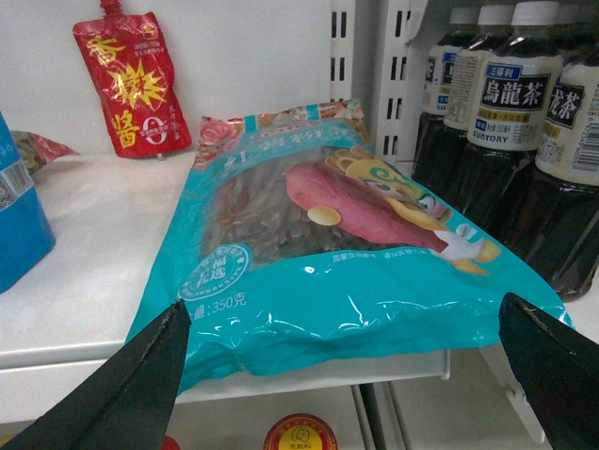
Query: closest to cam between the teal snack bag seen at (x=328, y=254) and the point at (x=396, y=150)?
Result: The teal snack bag seen at (x=328, y=254)
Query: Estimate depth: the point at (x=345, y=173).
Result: ~28.2 cm
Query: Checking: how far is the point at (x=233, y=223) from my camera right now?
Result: ~25.4 cm
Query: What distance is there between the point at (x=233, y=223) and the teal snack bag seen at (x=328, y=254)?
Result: ~8.4 cm
